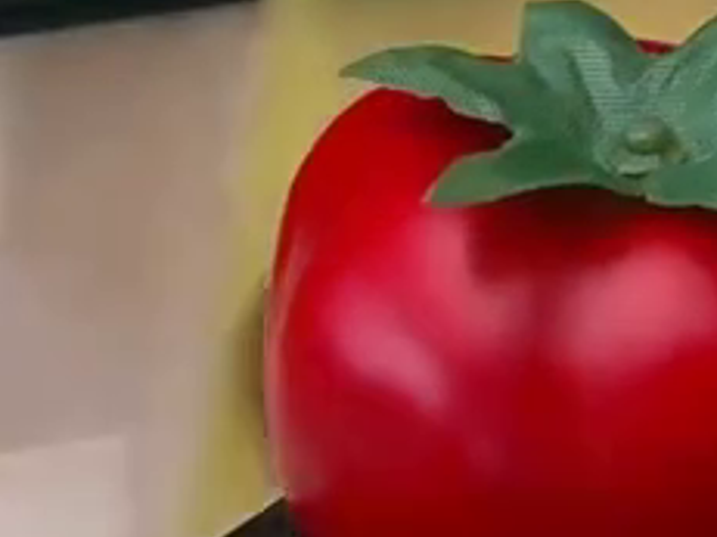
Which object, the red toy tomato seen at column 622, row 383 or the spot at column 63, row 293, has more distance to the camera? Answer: spot at column 63, row 293
